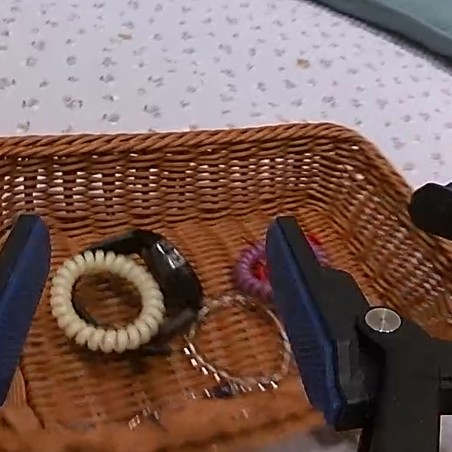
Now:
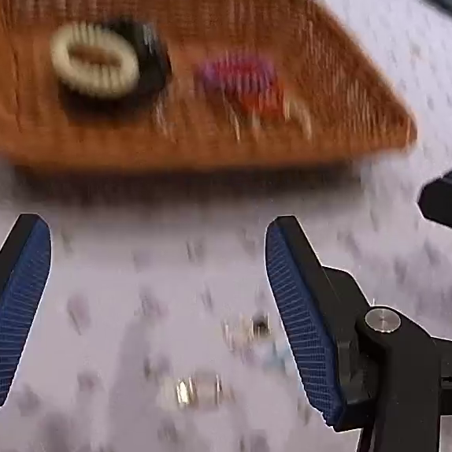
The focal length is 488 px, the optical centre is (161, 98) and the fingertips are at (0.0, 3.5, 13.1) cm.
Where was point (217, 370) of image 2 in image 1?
out of view
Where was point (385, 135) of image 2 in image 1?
out of view
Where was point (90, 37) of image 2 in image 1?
[100, 266]
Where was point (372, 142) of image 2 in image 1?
[438, 320]
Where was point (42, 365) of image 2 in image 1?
out of view
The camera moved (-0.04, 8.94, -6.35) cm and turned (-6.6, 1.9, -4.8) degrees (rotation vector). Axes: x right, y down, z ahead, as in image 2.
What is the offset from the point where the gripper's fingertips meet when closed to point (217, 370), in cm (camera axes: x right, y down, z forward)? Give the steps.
In image 1: out of view, so can't triangulate
Depth by eye ≈ 20.1 cm
Right of the camera ≈ 2.6 cm
Down from the camera ≈ 12.7 cm
Offset = (right, down, depth) − fingertips = (2.6, 12.7, 20.1) − (0.0, 3.5, 13.1) = (2.6, 9.2, 7.0) cm
Between the fingers? no
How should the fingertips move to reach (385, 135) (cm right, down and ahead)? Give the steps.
In image 1: out of view, so can't triangulate
Depth by eye ≈ 28.8 cm
Right of the camera ≈ 14.3 cm
Down from the camera ≈ 2.4 cm
Offset = (right, down, depth) − fingertips = (14.3, 2.4, 28.8) − (0.0, 3.5, 13.1) = (14.3, -1.1, 15.7) cm
Between the fingers? no
